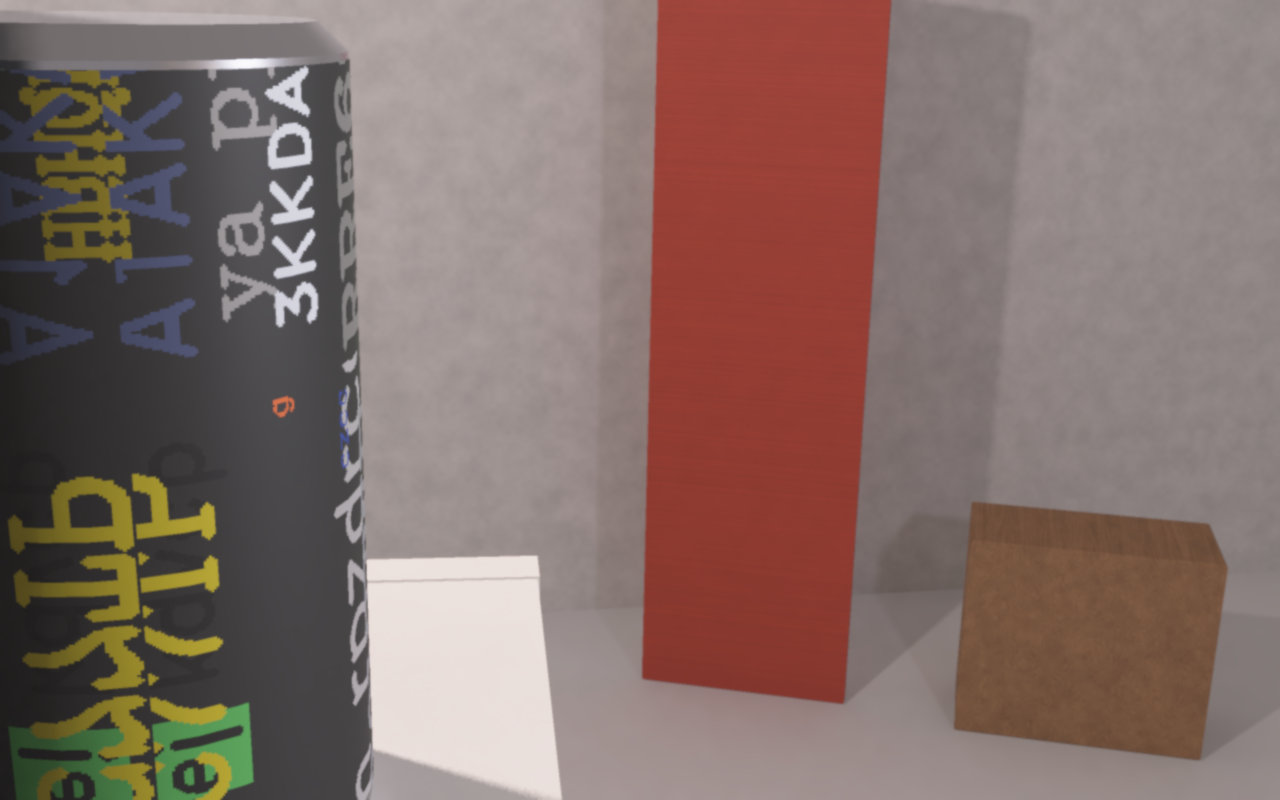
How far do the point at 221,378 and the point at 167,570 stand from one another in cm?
2.6

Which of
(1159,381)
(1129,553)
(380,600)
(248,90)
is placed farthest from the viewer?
(1159,381)

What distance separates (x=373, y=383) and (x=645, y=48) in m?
0.937

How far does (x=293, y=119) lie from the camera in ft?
0.599

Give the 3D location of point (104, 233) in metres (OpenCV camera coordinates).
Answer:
(-0.063, -0.020, 0.170)

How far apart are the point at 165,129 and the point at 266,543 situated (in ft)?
0.182

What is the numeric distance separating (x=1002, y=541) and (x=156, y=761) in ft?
8.922

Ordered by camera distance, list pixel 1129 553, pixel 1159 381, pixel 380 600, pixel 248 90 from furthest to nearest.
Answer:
pixel 1159 381
pixel 1129 553
pixel 380 600
pixel 248 90

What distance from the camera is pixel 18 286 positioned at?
6.70 inches

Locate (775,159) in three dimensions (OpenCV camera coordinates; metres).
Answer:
(0.256, -0.454, 2.730)

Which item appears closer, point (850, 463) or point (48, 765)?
point (48, 765)

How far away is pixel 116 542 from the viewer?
0.592 feet

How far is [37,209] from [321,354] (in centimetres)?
4.1

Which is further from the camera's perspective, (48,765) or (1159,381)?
(1159,381)

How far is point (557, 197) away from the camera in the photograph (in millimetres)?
3142

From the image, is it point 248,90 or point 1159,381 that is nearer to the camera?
point 248,90

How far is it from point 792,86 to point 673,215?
334 mm

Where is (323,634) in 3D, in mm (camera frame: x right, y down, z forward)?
(-45, 33, 204)

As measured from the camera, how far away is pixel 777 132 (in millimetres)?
2715

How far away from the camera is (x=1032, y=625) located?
2810 millimetres

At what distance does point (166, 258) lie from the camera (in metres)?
0.174

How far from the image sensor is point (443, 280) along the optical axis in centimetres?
314.8

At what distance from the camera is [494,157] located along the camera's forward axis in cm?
309.4
